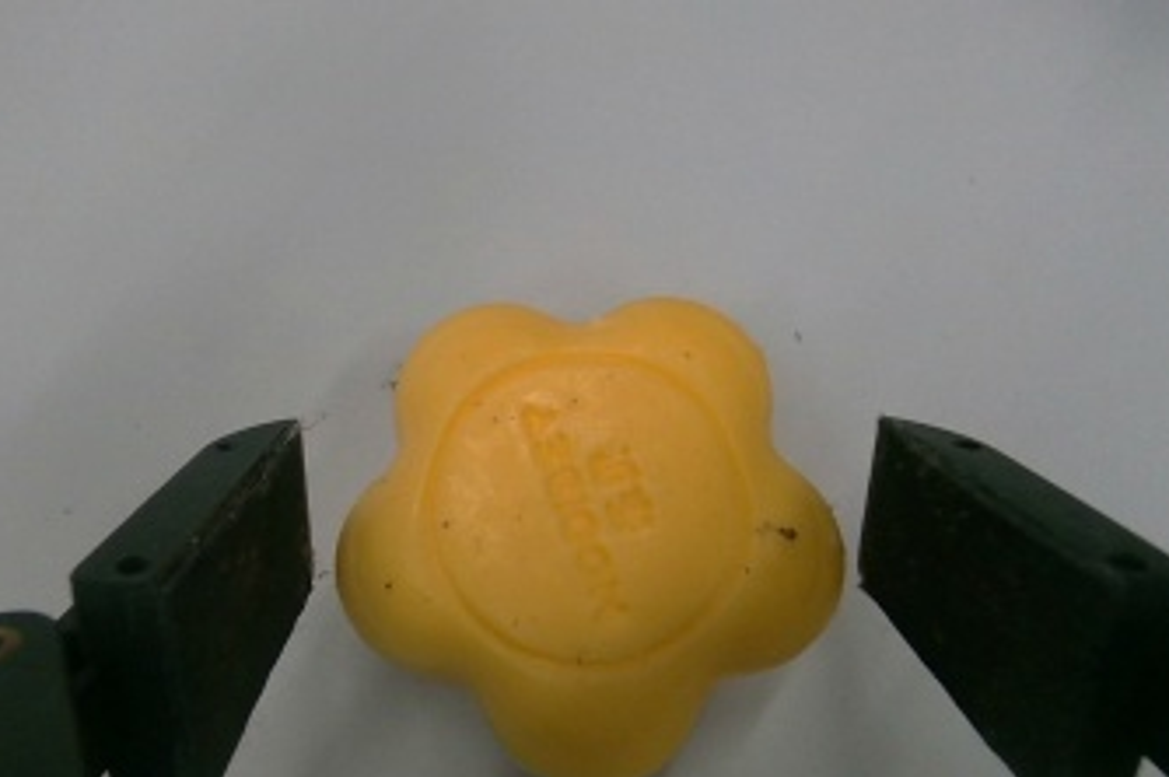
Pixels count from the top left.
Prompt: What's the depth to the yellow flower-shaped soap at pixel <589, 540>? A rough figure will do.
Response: 4 inches, roughly.

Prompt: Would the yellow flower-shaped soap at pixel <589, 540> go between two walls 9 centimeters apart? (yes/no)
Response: Yes.

